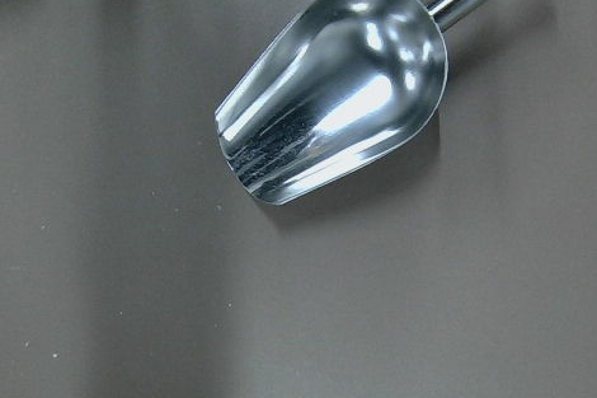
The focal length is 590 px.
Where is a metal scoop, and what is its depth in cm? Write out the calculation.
Pixel: (338, 90)
Edge pixels: (314, 1), (430, 117)
Span in the image = √((430 − 314)² + (117 − 1)²) = 164 px
Real span ≈ 9.4 cm
Depth = focal length × real span / span in the image = 590 × 9.4 / 164 = 33.8 cm
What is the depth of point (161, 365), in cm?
37.9
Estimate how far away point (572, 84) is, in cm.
37.0
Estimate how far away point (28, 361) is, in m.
0.381
